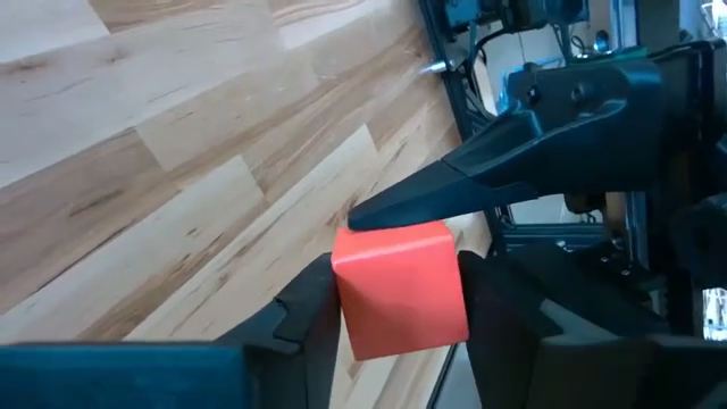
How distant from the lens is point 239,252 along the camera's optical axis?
0.244m

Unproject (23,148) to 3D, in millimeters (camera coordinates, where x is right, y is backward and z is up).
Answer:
(-152, -162, 27)

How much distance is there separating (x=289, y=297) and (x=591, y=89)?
0.107 meters

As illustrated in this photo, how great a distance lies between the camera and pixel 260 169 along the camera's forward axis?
26.2 cm

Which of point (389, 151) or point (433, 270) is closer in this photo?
point (433, 270)

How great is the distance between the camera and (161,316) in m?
0.203

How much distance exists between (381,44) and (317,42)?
10.1 cm

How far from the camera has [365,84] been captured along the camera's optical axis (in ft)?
1.198

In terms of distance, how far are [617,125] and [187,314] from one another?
0.225 meters

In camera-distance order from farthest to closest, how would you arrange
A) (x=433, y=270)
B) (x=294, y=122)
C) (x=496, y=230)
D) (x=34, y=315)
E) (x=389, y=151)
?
1. (x=496, y=230)
2. (x=389, y=151)
3. (x=294, y=122)
4. (x=34, y=315)
5. (x=433, y=270)

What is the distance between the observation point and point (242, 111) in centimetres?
25.2

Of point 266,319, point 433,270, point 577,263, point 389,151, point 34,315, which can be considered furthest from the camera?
point 389,151

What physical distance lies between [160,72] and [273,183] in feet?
0.322

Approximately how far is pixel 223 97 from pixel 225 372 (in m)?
0.238

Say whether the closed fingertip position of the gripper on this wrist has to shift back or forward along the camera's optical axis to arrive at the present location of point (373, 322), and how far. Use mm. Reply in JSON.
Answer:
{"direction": "back", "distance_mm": 19}

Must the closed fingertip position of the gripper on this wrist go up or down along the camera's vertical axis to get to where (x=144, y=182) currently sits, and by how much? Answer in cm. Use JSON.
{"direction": "up", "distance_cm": 3.3}

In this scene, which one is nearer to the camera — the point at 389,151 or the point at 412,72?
the point at 389,151

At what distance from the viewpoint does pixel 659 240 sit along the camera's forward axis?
113 mm

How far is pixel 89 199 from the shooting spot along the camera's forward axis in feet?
0.590

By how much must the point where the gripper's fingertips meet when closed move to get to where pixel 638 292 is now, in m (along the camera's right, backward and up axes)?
(0.076, -0.005, -0.008)

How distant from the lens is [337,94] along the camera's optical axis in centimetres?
33.1

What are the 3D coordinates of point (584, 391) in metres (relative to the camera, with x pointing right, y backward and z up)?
(0.031, -0.051, -0.026)

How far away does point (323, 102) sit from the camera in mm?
316

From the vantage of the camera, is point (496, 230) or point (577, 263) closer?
point (577, 263)

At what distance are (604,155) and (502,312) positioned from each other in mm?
66

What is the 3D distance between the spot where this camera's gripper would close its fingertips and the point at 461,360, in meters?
0.441

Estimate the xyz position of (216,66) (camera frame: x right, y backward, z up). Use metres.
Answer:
(-0.098, -0.239, 0.092)
